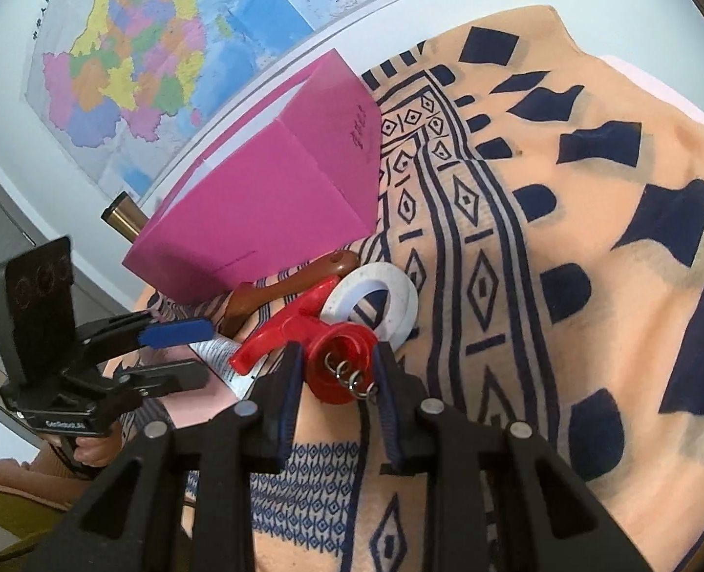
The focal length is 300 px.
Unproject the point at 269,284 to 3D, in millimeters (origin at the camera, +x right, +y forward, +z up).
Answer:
(-71, 255, 1)

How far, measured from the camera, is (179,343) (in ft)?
0.61

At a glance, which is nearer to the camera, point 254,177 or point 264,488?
point 264,488

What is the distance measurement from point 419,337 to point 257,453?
0.310ft

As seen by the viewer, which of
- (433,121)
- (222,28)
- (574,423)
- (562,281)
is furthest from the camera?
(222,28)

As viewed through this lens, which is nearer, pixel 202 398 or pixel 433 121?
pixel 202 398

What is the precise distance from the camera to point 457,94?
277 millimetres

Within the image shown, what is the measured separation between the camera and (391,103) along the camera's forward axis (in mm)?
334

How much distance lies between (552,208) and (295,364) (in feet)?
0.49

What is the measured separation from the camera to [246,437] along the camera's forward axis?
69 mm

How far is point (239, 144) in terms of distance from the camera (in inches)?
15.77

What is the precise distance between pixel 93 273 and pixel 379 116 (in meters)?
1.56

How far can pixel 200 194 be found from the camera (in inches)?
7.51

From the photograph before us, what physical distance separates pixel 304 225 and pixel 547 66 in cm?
31.8

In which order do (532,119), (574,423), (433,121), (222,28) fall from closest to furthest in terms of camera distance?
(574,423), (532,119), (433,121), (222,28)

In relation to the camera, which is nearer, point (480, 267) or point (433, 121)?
point (480, 267)

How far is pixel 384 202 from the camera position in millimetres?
230

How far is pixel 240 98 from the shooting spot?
398 mm

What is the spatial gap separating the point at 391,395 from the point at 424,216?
0.427 feet

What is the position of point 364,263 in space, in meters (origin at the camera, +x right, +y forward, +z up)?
(0.008, 0.198, 0.015)

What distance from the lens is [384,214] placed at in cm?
22.0

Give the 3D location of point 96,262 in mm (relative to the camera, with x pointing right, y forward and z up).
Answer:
(-1226, 1055, 103)

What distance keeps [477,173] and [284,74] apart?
0.35m
